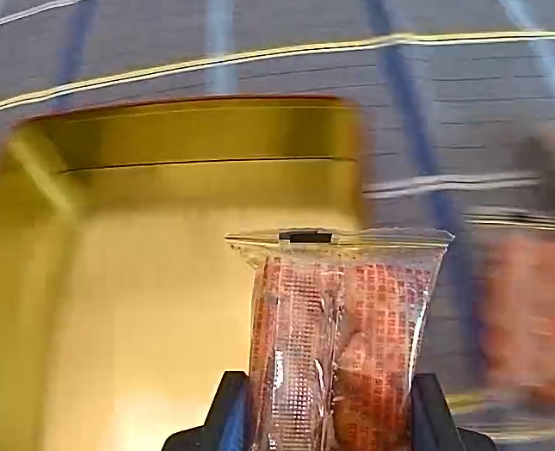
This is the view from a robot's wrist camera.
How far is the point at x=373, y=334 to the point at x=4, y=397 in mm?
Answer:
189 mm or so.
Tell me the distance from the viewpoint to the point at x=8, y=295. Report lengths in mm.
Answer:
Maybe 227 mm.
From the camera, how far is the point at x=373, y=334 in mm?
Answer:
It's roughly 114 mm from the lens.
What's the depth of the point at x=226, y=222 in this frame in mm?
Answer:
It's 259 mm away.
